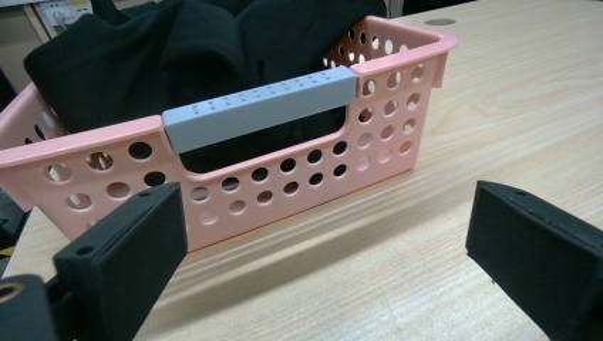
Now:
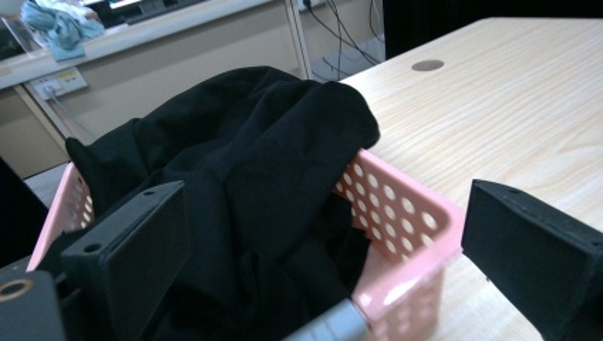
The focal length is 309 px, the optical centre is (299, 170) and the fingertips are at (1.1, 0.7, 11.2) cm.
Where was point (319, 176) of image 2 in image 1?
[327, 27]
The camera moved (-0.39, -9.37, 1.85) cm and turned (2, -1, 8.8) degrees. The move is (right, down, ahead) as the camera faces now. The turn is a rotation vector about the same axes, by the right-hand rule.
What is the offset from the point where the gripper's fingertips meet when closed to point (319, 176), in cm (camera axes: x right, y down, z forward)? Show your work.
Same point in image 1: (327, 27)
Lens distortion: small
Corrected for the turn = (327, 27) rotated by (-2, 1, -8.8) degrees = (311, 37)
Shift in y = 37 − 176 = -139 px
Pixels from centre = 37 − 170 = -133 px
Depth = (focal length × move down − pixels from centre × move ahead) / shift = (309 × (-9.37) − (-133) × 1.85) / (-139) = (-2895.33 − (-246.05)) / (-139) = -2649.28 / (-139) = 19.1 cm
Right of the camera = (x − centre x) × depth / focal length = (319 − 299) × 19.1 / 309 = 1.2 cm
Down from the camera = (y − centre y) × depth / focal length = (176 − 170) × 19.1 / 309 = 0.4 cm
Offset = (right, down, depth) − fingertips = (1.2, 0.4, 19.1) − (1.1, 0.7, 11.2) = (0.1, -0.3, 7.9) cm
If I closed now, would that point be between the fingertips? no
